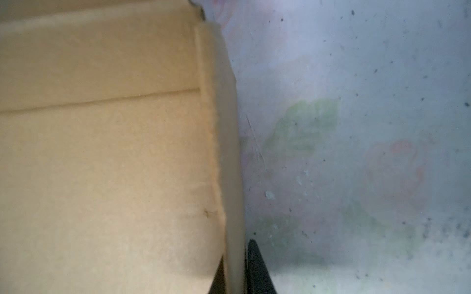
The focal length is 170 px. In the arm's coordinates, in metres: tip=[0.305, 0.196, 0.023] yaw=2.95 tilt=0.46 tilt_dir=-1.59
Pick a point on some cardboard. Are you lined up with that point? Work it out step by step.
Cardboard: at (121, 198)
Going straight down, the gripper lands at: (239, 240)
Error right in the picture ≈ -0.072 m
Error up in the picture ≈ 0.025 m
Picture right, in the arm's axes = (cos(yaw), sin(yaw)) = (cos(2.95), sin(2.95)) = (-0.982, 0.190)
Picture up, in the arm's axes = (-sin(yaw), cos(yaw)) = (-0.190, -0.982)
Move = error right × picture right + error up × picture up = -0.072 × (-0.982, 0.190) + 0.025 × (-0.190, -0.982) = (0.066, -0.038) m
Target = tip + move = (0.305, 0.196) + (0.066, -0.038) = (0.371, 0.158) m
Length of the move = √(0.066² + (-0.038)²) = 0.076 m
Lined up (within 0.02 m)? 0.076 ≥ 0.02, so no
